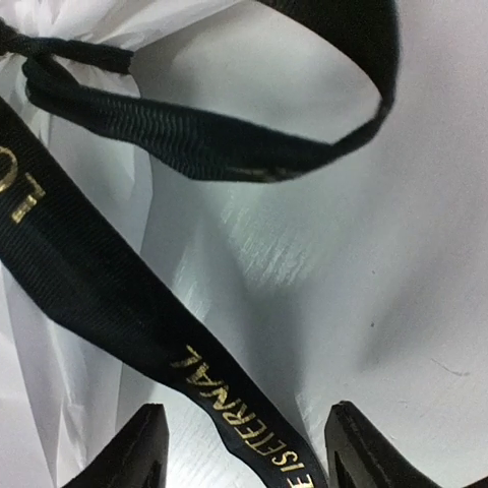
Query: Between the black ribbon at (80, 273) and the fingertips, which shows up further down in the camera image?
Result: the fingertips
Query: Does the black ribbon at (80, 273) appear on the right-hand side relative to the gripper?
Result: no
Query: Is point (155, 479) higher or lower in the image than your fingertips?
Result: lower
